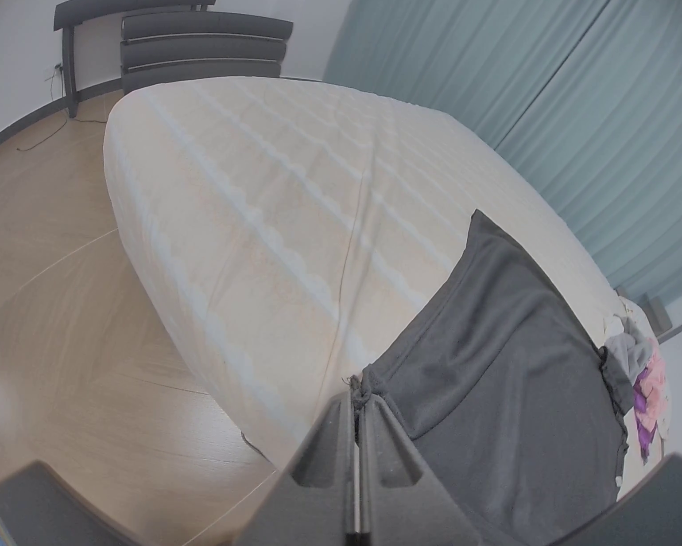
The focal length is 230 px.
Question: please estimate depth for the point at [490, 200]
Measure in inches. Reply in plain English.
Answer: The depth at the point at [490, 200] is 17.0 in.

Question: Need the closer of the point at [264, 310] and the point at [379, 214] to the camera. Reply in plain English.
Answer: In this photo, of the point at [264, 310] and the point at [379, 214], the one closer to the camera is the point at [264, 310].

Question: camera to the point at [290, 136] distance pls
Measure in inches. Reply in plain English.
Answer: Measured from the camera, the point at [290, 136] is 11.0 in away.

